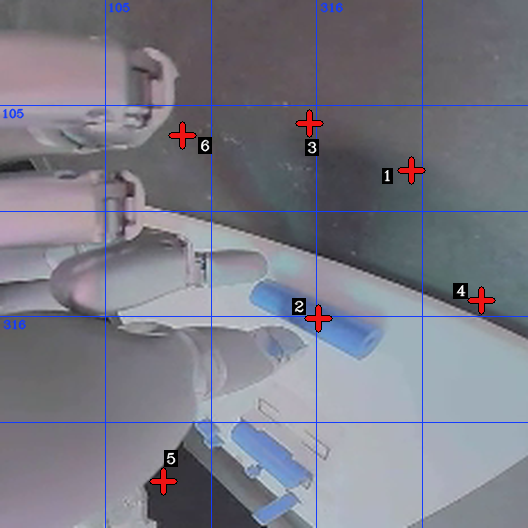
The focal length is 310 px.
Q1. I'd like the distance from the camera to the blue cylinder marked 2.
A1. about 5.1 inches

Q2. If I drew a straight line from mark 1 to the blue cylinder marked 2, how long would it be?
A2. about 2.6 inches

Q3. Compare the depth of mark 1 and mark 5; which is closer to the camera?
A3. mark 1

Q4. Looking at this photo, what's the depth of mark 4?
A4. about 3.8 inches

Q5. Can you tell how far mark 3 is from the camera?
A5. about 4.2 inches

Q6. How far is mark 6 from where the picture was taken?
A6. about 6.0 inches

